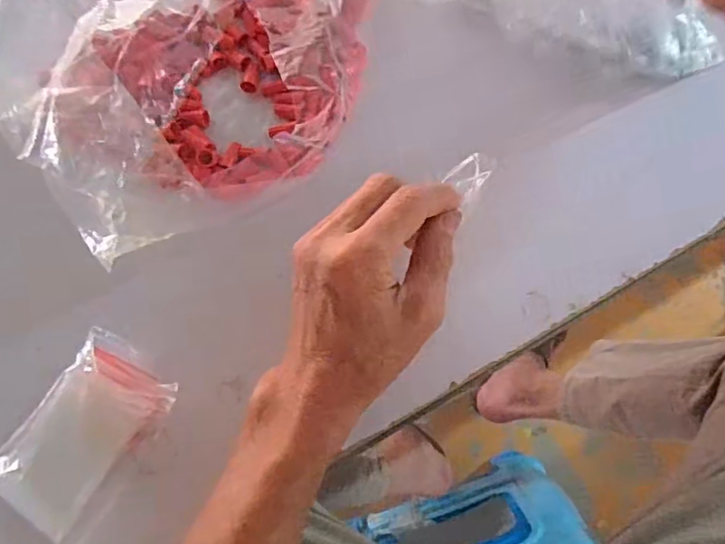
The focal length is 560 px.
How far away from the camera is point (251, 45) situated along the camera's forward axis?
41.7cm

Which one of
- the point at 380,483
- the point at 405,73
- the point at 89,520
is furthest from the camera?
the point at 380,483

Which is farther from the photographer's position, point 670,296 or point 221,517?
point 670,296

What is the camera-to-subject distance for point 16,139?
35.5 cm

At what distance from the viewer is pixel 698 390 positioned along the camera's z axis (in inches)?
23.52

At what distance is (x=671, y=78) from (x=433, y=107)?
179 millimetres

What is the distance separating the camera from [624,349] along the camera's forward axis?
0.751 metres

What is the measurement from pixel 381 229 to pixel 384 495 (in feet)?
1.865

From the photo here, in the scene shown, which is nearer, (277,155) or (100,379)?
(100,379)

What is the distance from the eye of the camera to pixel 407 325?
0.281m

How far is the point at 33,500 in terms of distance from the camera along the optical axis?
340 millimetres

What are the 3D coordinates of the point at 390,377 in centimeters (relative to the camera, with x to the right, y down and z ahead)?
(1.6, 5.4, 28.8)

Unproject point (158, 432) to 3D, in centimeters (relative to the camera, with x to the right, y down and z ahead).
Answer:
(-11.9, 9.4, 34.4)

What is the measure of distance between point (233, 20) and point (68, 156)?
16.5cm

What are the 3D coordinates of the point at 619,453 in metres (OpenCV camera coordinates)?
(0.484, 0.337, 1.019)

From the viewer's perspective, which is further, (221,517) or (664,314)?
(664,314)

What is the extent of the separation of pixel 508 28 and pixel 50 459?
0.420 metres

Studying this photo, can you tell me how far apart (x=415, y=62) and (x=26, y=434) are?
1.197 ft

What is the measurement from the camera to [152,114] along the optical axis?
37.5cm

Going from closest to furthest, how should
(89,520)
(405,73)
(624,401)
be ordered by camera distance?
(89,520) < (405,73) < (624,401)

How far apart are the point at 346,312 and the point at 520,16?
0.917 ft

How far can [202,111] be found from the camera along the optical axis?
39.4cm

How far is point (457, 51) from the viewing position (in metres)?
0.429
